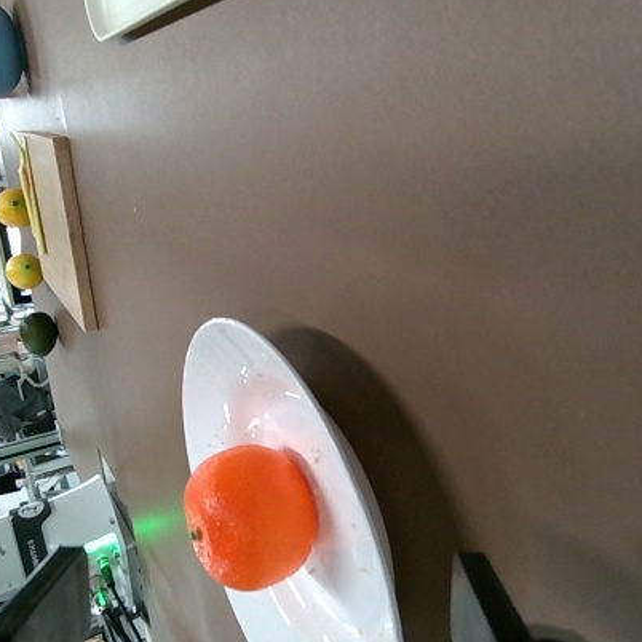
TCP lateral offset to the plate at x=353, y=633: right: 0.031 m
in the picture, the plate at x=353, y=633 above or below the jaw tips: below
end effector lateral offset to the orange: left: 0.020 m
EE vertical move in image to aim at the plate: down
